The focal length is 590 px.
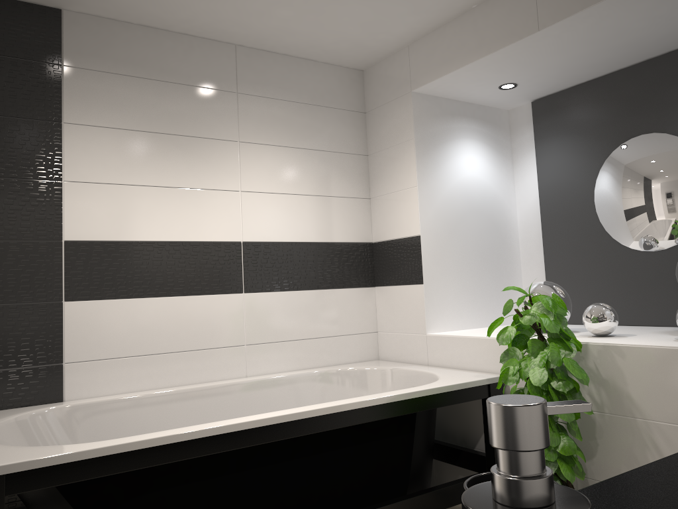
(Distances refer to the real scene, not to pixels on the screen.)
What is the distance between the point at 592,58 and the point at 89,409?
2.99 metres

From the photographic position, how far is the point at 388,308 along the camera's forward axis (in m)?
3.56

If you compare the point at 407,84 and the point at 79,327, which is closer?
the point at 79,327

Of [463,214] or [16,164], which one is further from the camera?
[463,214]

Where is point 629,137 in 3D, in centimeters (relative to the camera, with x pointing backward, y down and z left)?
(-317, -53, -157)

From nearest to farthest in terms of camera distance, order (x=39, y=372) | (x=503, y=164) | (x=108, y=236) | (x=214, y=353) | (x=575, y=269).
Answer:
1. (x=39, y=372)
2. (x=108, y=236)
3. (x=214, y=353)
4. (x=575, y=269)
5. (x=503, y=164)

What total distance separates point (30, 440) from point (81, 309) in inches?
23.6

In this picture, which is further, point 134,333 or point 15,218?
point 134,333

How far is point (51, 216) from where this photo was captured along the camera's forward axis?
2703 mm

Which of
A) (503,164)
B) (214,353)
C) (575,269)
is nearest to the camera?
(214,353)

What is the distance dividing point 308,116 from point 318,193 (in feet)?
1.55

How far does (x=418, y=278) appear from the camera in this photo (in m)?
3.34

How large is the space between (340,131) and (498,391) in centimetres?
181

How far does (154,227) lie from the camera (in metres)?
2.96

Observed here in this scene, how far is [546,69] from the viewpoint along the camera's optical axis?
3.17 metres

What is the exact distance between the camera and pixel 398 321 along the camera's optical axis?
11.4 feet

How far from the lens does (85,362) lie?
2.72m

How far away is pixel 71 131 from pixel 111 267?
671 millimetres

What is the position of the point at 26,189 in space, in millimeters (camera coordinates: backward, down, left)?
(-2658, -205, 1414)

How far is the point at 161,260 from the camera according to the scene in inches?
117

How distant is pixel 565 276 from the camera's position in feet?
11.4

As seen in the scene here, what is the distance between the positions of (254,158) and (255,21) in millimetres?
728

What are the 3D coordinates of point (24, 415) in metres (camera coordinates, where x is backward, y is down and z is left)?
(-2.42, 0.74, 1.30)
